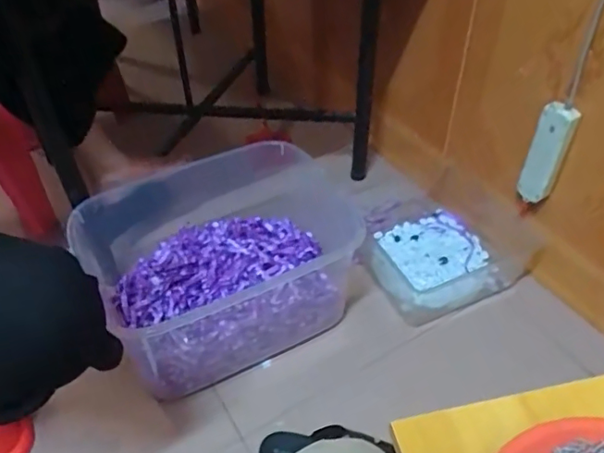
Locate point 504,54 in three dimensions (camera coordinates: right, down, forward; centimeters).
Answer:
(38.3, -32.6, 102.1)

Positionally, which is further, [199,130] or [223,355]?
[199,130]

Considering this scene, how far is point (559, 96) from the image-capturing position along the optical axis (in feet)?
2.983

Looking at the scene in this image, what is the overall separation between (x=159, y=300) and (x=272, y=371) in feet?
0.831

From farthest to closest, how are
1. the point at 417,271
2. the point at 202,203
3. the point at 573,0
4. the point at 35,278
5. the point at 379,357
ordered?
1. the point at 202,203
2. the point at 417,271
3. the point at 379,357
4. the point at 573,0
5. the point at 35,278

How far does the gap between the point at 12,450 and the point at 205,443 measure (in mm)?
318

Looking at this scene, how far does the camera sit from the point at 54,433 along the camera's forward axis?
893 millimetres

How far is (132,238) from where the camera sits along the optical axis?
1.329 metres

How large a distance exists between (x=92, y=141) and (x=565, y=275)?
3.172 feet

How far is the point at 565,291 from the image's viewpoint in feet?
3.580

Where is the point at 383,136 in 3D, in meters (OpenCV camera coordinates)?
(0.208, -0.230, 1.374)

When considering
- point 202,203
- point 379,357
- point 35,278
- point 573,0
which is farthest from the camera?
point 202,203

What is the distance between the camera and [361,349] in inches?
41.84

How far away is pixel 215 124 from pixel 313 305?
23.44 inches

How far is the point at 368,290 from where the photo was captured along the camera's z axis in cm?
118.6

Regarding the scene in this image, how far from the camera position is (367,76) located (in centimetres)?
127.4

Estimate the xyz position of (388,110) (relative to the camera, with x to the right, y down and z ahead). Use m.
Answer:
(0.212, -0.286, 1.326)

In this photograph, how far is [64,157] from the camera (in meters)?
1.010

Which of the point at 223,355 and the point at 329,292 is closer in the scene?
the point at 223,355

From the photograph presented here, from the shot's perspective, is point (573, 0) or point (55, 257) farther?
point (573, 0)

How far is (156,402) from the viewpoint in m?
0.934

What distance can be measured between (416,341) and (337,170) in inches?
21.68

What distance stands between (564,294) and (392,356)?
0.373m
